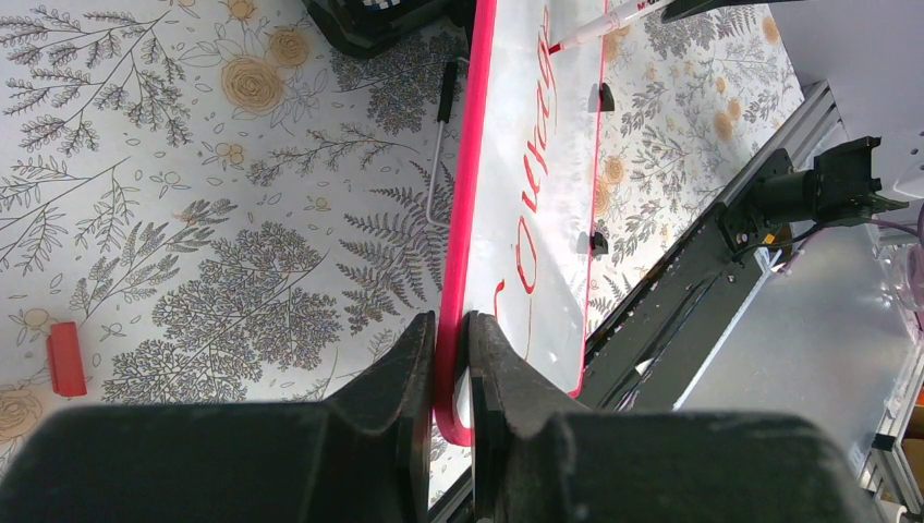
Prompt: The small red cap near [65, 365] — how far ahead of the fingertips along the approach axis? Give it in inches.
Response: 1.7

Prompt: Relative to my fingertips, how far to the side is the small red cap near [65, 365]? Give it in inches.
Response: left: 8.7

